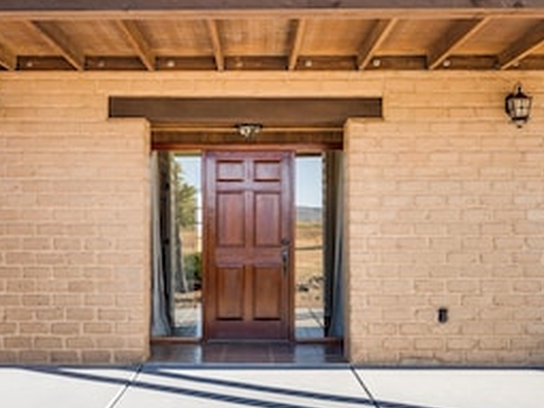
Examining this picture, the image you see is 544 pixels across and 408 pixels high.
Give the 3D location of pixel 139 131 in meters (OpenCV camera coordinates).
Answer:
(-1.25, -0.67, 6.42)

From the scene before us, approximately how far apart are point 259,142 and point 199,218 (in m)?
1.15

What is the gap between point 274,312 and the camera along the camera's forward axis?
7.76 metres

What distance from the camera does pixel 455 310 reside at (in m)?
6.41

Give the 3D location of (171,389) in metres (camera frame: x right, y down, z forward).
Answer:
(-0.78, 1.43, 5.22)

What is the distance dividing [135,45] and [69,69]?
45.0 inches

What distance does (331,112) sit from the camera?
6486 millimetres

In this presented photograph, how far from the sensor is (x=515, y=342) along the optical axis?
6.40 meters

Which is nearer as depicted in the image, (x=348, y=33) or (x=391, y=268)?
(x=348, y=33)

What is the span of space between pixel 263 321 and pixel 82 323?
221 cm

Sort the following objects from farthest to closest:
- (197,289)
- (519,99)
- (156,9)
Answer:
(197,289) > (519,99) > (156,9)

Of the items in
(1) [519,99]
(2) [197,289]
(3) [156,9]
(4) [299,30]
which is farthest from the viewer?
(2) [197,289]

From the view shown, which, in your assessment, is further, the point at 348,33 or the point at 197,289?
the point at 197,289

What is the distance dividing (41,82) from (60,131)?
19.0 inches

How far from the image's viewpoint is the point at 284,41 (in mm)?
5712

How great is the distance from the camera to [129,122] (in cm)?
640

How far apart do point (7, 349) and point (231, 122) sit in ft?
9.76

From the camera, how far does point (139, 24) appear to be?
5.13 metres

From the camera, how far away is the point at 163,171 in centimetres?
791

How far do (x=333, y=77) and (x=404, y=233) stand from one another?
159 cm

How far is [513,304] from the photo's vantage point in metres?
6.42

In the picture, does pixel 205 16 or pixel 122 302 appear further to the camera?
pixel 122 302

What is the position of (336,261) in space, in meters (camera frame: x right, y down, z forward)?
(0.74, 0.68, 8.09)
